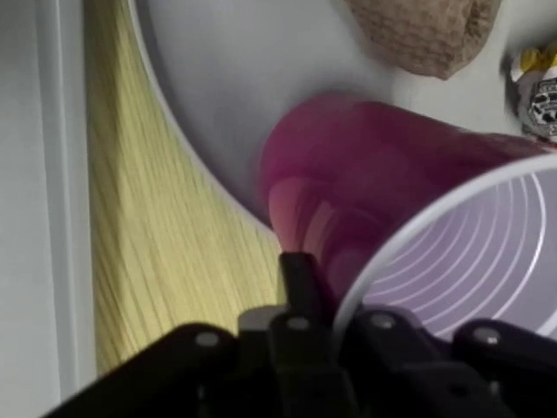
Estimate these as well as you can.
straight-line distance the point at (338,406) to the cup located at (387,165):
8.0 cm
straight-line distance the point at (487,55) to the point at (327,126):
8.0 cm
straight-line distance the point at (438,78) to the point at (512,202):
5.2 cm
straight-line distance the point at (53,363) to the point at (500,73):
22.2 cm
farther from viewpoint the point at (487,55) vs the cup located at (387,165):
The point at (487,55)
